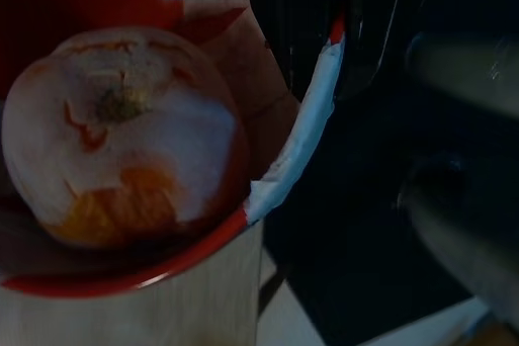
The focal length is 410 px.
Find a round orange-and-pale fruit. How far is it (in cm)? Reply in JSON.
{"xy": [125, 149], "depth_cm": 8.5}
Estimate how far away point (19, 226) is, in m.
0.101
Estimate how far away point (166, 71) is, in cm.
9.5
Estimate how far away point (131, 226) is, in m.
0.084
